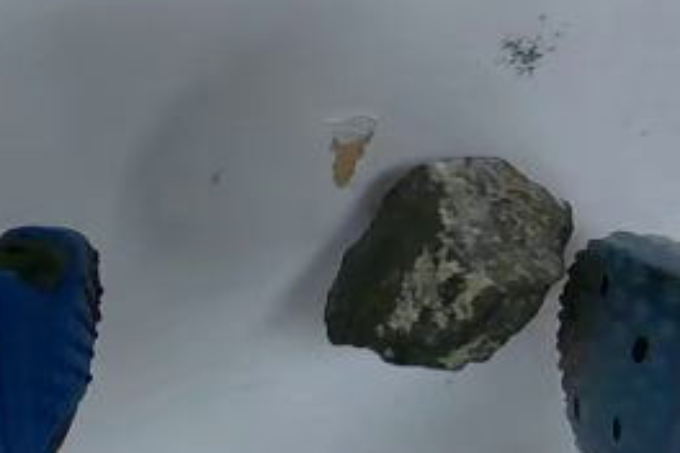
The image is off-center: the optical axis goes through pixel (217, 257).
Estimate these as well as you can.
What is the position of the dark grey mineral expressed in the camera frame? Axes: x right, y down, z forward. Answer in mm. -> (24, 0, 100)
